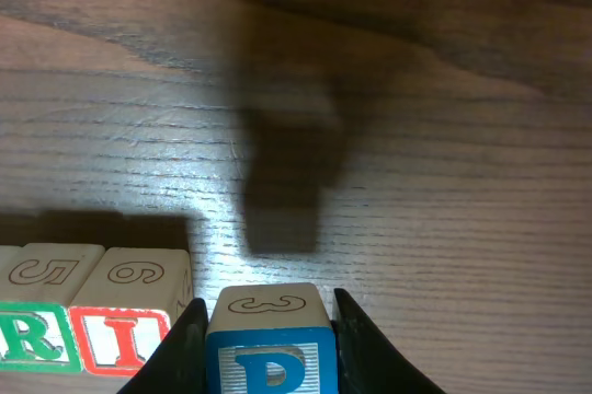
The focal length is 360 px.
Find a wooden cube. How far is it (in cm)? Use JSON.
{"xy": [18, 315], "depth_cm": 10.4}
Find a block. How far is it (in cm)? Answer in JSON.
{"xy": [135, 294], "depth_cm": 10.7}
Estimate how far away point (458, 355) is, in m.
0.148
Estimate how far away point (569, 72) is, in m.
0.099
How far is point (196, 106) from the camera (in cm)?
10.6
